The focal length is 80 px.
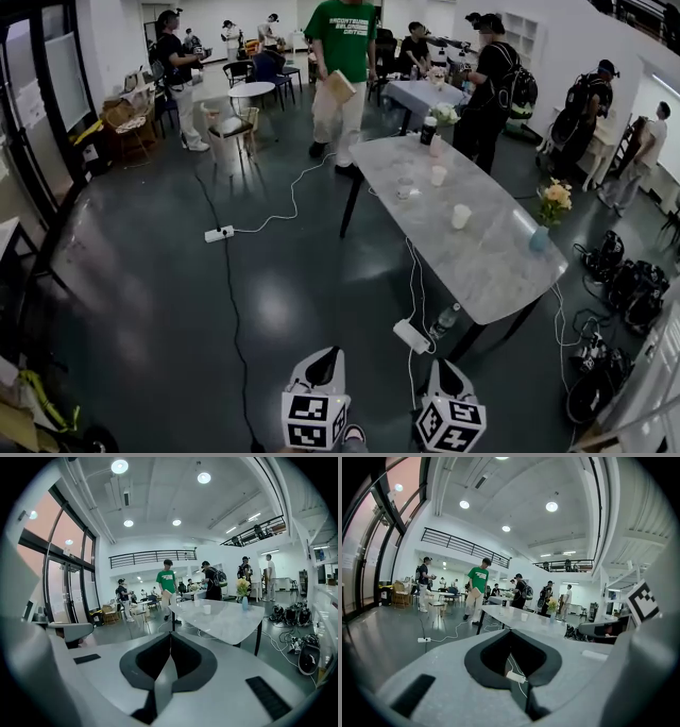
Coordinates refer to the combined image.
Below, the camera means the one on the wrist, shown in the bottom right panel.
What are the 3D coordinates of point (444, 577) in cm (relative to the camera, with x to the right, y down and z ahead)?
(-462.9, -87.5, 462.3)

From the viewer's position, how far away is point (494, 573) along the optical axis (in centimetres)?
604.2

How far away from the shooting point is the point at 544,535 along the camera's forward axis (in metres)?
5.537

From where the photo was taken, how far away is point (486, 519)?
13.877ft

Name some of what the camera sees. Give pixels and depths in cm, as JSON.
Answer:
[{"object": "white cup", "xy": [524, 616], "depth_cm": 84.5}]

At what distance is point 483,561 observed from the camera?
6.445ft

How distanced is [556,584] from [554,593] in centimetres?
51.8

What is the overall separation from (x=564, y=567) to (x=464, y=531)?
7.049 meters

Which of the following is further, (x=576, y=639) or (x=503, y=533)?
(x=503, y=533)

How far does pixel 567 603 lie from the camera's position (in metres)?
3.222

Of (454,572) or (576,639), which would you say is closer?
(576,639)

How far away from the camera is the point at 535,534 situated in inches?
221.98

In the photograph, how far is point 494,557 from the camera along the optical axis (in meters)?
5.509

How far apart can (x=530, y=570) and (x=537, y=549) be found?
3966 mm

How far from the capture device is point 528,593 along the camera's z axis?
7.098 ft

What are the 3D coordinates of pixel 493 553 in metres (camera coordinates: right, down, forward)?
(-1.238, -2.615, 5.404)

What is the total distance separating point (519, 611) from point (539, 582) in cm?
358.1

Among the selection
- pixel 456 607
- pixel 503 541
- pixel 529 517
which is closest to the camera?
pixel 456 607
